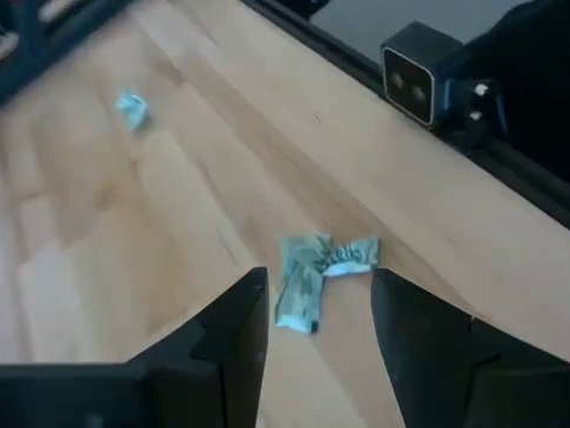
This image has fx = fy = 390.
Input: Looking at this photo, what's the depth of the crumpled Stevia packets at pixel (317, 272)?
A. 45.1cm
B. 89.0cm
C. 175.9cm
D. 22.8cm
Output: D
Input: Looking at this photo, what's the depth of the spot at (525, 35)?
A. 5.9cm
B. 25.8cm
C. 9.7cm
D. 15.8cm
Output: B
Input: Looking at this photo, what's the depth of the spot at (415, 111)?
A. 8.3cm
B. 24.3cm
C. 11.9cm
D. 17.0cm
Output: B
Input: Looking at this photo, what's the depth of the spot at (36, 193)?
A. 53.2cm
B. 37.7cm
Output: B
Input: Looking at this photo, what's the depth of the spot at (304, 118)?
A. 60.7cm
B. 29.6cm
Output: B
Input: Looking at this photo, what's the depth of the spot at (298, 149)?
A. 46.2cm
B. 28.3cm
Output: B
